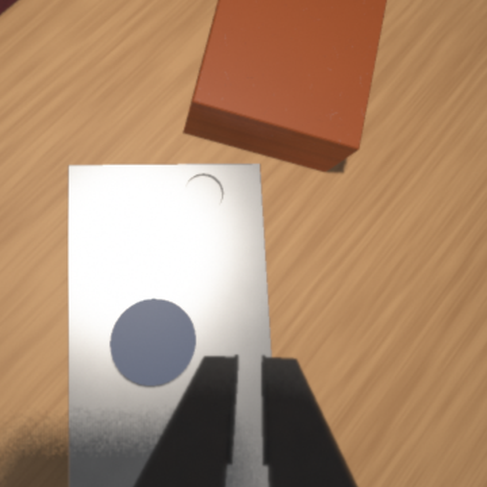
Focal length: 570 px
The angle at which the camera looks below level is 78°.
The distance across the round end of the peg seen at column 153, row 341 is 1.9 inches.
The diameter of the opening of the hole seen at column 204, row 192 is 1.0 inches.
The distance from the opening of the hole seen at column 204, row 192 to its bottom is 0.3 inches.
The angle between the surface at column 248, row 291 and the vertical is 90°.
